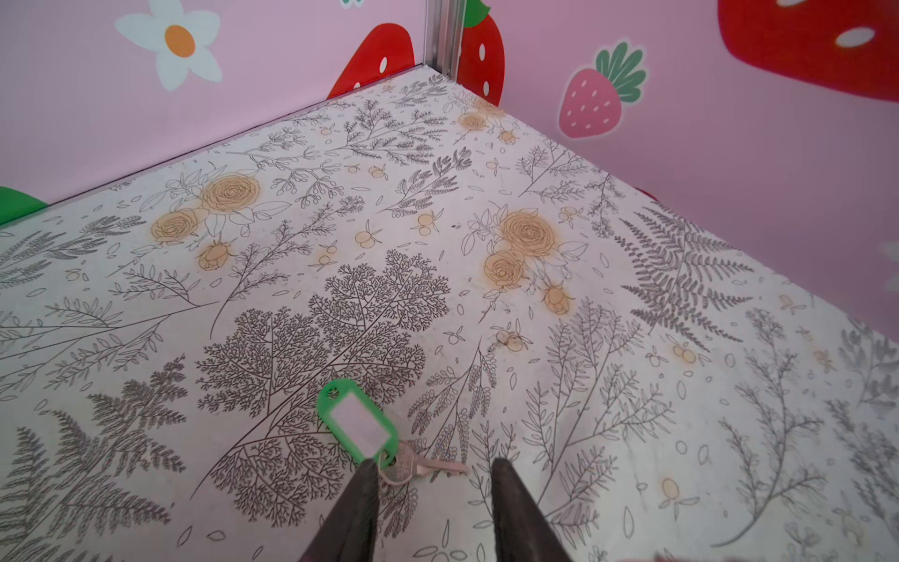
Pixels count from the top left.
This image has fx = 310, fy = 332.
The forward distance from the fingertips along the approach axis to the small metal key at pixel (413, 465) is 1.5 inches.
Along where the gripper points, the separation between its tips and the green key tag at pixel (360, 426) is 2.0 inches.
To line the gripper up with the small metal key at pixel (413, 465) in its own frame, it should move 0.4 inches left and 1.8 inches down.
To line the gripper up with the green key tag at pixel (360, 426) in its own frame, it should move 1.4 inches left and 1.4 inches down.
